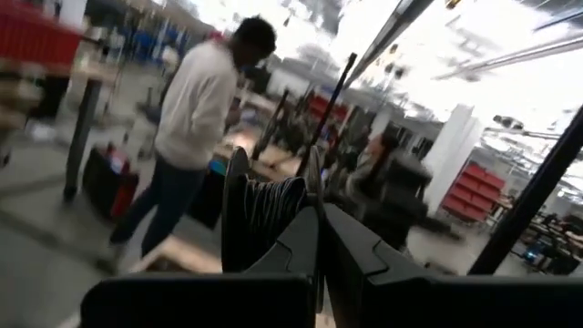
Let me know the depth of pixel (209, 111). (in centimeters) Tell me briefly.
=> Pixel (209, 111) has a depth from the camera of 144 centimeters.
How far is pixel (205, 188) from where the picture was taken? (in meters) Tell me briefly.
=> Pixel (205, 188) sits 2.57 meters from the camera.
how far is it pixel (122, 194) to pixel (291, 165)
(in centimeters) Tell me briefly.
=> Between pixel (122, 194) and pixel (291, 165), the distance is 131 centimeters.
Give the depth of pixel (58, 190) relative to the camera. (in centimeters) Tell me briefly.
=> From where the picture was taken, pixel (58, 190) is about 220 centimeters away.
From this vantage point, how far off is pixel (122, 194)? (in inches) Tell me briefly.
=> Pixel (122, 194) has a depth from the camera of 81 inches.
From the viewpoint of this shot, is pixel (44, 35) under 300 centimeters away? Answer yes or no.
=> Yes
